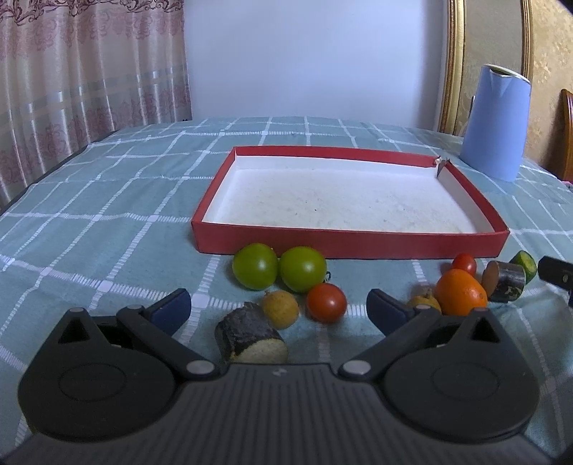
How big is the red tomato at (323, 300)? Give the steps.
Actual size ≈ 2.8 cm
Edges: (311, 288), (341, 318)
Size in pixels = √((341 - 311)² + (318 - 288)²) = 42 px
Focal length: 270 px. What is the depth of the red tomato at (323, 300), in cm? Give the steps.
Depth = focal length · actual size / size in pixels = 270 · 2.8 / 42 = 18.0 cm
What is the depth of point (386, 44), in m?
0.828
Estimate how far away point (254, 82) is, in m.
1.090
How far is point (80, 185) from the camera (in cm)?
35.2
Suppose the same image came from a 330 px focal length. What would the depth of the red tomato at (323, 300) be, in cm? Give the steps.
Depth = focal length · actual size / size in pixels = 330 · 2.8 / 42 = 22.0 cm
